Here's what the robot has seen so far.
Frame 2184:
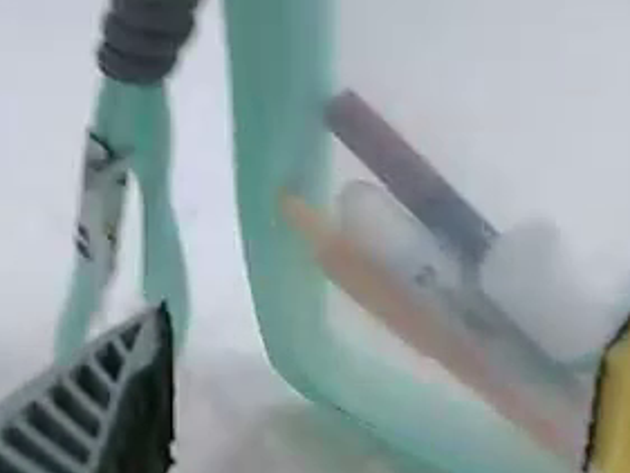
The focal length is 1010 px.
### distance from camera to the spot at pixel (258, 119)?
19.3 cm

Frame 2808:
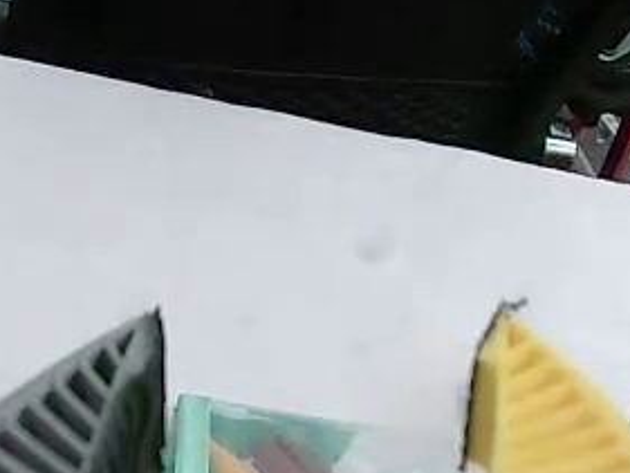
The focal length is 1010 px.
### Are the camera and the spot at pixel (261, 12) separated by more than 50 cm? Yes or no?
Yes

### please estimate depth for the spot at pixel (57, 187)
41.1 cm

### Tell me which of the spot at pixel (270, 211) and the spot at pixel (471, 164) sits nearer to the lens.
The spot at pixel (270, 211)

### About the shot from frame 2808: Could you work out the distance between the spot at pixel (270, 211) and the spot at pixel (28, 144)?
10.9 cm

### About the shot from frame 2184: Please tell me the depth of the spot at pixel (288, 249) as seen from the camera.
22.8 cm

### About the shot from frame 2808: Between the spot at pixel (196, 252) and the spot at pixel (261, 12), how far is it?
37.2 cm

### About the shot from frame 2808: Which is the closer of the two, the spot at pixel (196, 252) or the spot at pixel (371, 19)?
The spot at pixel (196, 252)

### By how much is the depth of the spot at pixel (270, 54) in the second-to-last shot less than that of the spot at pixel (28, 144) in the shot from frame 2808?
24.9 cm

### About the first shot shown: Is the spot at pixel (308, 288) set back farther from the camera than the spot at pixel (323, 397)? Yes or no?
No

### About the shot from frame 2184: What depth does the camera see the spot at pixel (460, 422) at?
26.3 cm

